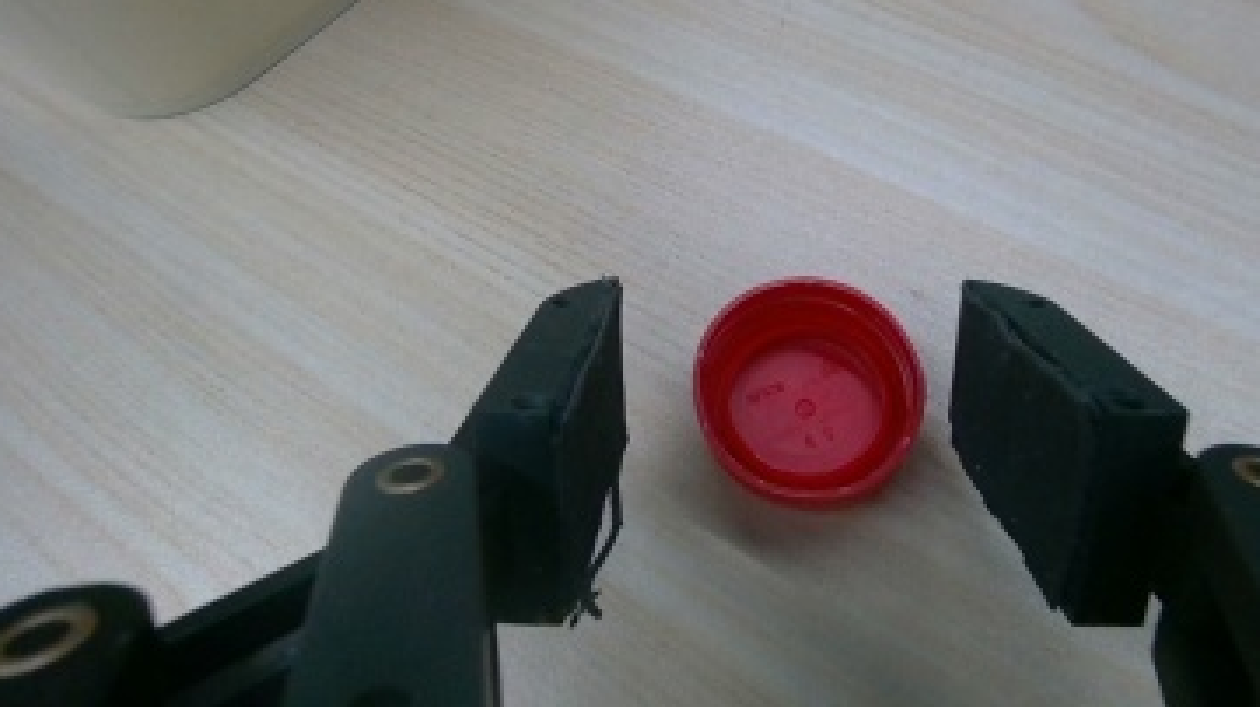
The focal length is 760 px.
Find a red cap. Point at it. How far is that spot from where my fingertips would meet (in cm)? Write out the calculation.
Where the fingertips would meet: at (783, 330), depth ≈ 11.2 cm
Red cap: at (810, 379), depth ≈ 11.7 cm
Forward = object depth - fingertip depth = 11.7 - 11.2 = 0.5 cm
Right of the fingertips ≈ 0.5 cm
Down from the fingertips ≈ 0.8 cm
Distance = √(forward² + right² + down²) = √(0.5² + 0.5² + 0.8²) = 1.1 cm
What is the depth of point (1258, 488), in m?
0.062
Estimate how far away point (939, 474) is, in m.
0.113
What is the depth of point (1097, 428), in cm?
6.7
